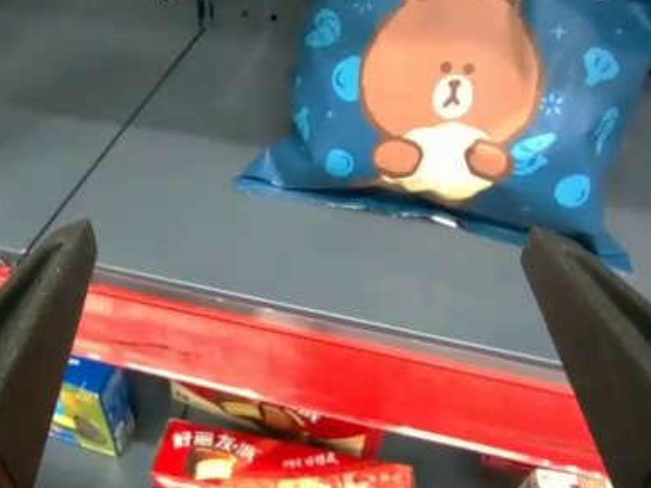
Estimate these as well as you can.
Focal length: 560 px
* **Euclidean distance the red edge strip at (296, 352) to the boxed goods at (277, 471):** 0.299 m
* **line length the surface at (384, 391) to the surface at (374, 184):** 0.105 m
* **the red edge strip at (296, 352) distance to camera:** 0.269 m
* **the surface at (102, 301) depth:** 0.269 m
* **range the surface at (612, 242) to the surface at (102, 301):** 0.277 m
* **the boxed goods at (277, 471) z-depth:** 0.518 m
* **est. distance the surface at (79, 16) to the surface at (539, 177):** 0.402 m
